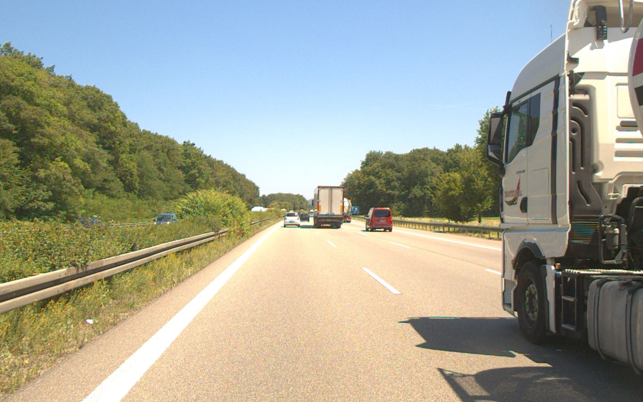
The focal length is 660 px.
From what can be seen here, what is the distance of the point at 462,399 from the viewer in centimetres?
548

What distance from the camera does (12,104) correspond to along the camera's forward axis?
6887 centimetres

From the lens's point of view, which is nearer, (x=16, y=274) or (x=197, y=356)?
(x=197, y=356)

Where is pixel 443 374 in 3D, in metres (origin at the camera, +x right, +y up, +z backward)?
(1.15, -1.56, -6.29)

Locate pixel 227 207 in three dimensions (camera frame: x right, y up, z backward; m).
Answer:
(-4.78, -0.33, -33.71)

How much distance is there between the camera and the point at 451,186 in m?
77.4

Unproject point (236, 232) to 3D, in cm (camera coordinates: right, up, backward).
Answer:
(-425, -152, -3312)

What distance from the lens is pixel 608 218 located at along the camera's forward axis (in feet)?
20.6

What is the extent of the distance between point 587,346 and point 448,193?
7180 cm

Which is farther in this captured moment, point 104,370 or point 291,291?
point 291,291

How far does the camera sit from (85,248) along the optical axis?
9.53 m

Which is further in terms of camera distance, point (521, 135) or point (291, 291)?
point (291, 291)

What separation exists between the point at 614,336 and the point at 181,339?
4.66 meters

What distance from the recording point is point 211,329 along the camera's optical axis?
8558 millimetres

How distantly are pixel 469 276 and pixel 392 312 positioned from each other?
6649mm

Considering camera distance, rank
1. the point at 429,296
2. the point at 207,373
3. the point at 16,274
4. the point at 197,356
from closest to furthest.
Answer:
1. the point at 207,373
2. the point at 197,356
3. the point at 16,274
4. the point at 429,296

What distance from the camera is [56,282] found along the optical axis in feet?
28.2

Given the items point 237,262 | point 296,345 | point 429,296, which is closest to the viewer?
point 296,345

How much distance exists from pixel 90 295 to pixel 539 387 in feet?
21.5

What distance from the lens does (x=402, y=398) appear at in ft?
17.8

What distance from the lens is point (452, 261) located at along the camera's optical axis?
21156 millimetres

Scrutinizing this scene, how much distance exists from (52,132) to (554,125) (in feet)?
243

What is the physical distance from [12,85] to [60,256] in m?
68.9
